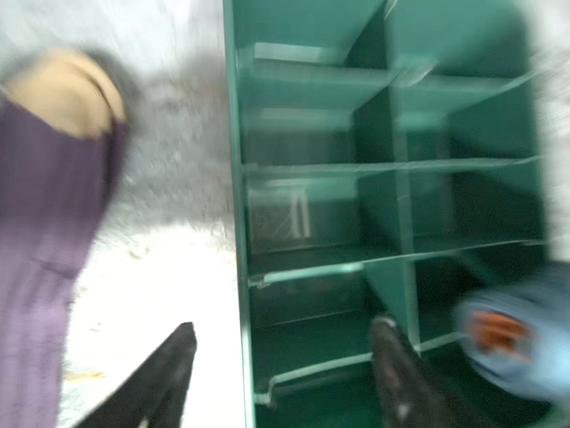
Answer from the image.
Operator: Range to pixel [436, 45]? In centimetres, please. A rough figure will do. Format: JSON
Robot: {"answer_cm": 20}
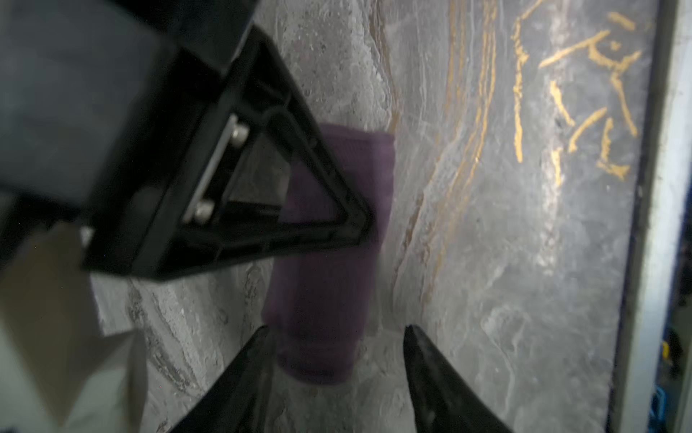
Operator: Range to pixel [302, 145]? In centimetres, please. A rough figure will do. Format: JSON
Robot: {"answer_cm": 8}
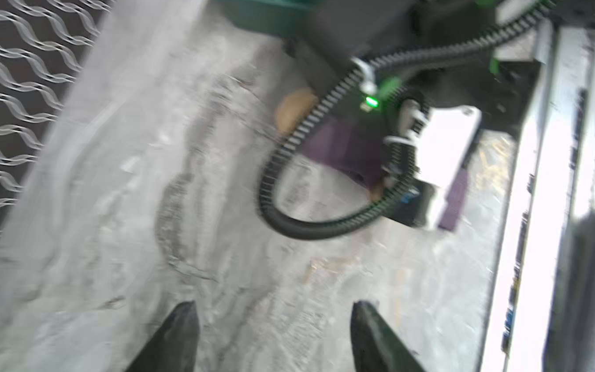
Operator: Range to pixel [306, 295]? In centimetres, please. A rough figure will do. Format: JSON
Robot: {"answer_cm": 34}
